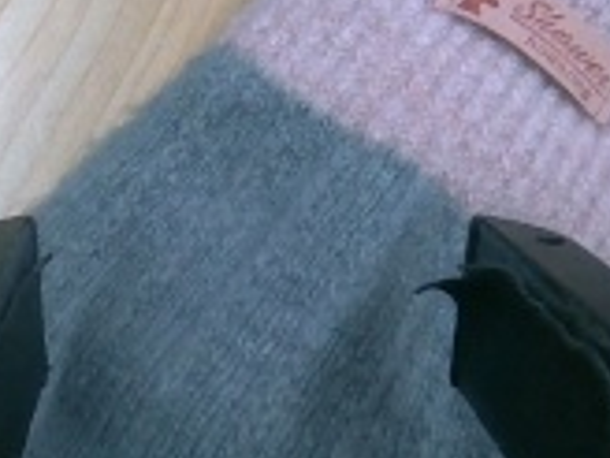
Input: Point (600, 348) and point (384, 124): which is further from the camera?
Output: point (384, 124)
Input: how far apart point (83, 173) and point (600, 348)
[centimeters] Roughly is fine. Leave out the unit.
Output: 8
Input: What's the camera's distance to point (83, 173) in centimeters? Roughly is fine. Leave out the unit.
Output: 12
